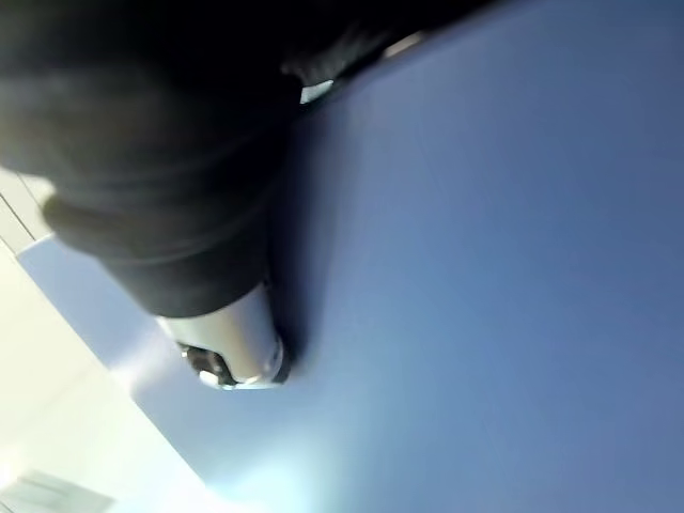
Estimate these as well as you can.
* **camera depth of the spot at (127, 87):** 4 centimeters
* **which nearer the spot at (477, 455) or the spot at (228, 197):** the spot at (228, 197)
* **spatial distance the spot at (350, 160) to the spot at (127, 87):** 4 centimeters
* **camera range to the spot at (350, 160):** 7 centimeters
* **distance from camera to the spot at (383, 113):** 6 centimeters
